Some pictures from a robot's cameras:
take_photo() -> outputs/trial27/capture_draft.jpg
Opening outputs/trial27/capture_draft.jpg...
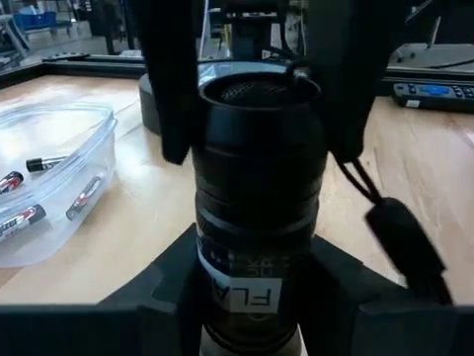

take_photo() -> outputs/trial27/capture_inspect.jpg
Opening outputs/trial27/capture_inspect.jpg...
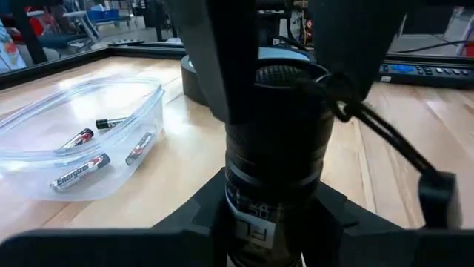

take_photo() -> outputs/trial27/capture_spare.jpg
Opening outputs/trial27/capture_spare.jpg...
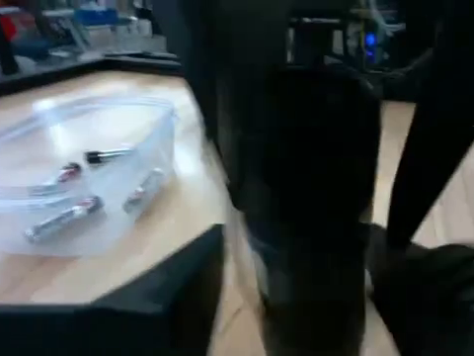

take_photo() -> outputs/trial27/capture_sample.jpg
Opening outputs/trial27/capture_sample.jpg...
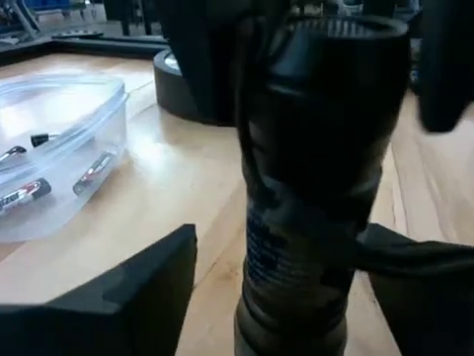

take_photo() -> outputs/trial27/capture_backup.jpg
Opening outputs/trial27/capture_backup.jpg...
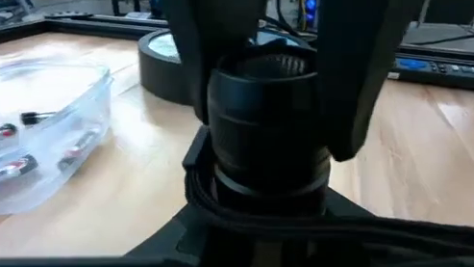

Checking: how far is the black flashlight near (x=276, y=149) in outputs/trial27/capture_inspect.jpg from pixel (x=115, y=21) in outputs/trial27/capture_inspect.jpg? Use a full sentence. The distance from the black flashlight near (x=276, y=149) in outputs/trial27/capture_inspect.jpg to pixel (x=115, y=21) in outputs/trial27/capture_inspect.jpg is 412.7 centimetres.
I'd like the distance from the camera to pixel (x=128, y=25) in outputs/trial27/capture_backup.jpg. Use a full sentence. Measured from the camera, pixel (x=128, y=25) in outputs/trial27/capture_backup.jpg is 53.8 centimetres away.
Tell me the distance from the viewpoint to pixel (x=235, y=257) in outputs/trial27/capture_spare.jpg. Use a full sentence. The range from the camera to pixel (x=235, y=257) in outputs/trial27/capture_spare.jpg is 18.1 centimetres.
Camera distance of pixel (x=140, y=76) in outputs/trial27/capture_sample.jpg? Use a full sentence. Pixel (x=140, y=76) in outputs/trial27/capture_sample.jpg appears at a camera distance of 42.7 centimetres.
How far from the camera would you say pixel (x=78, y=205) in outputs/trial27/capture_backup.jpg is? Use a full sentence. Pixel (x=78, y=205) in outputs/trial27/capture_backup.jpg has a depth from the camera of 17.8 centimetres.
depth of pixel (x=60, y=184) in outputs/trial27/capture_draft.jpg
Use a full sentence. The camera is separated from pixel (x=60, y=184) in outputs/trial27/capture_draft.jpg by 17.4 centimetres.
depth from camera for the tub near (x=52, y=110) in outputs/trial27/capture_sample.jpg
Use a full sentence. Measured from the camera, the tub near (x=52, y=110) in outputs/trial27/capture_sample.jpg is 31.9 centimetres away.
